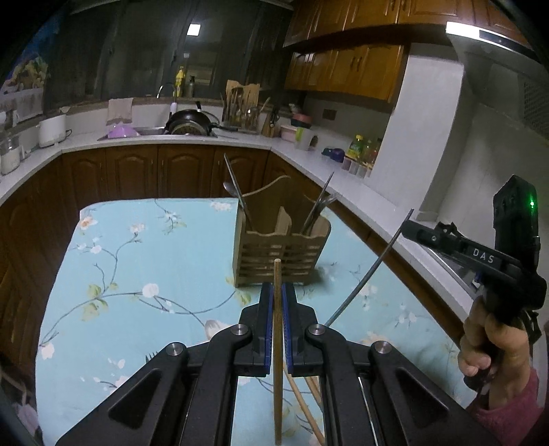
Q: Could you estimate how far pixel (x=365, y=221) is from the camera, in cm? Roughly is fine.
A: 71
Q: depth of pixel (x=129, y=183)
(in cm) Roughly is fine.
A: 113
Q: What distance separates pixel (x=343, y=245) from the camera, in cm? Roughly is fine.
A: 56
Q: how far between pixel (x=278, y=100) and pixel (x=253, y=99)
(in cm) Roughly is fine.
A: 39
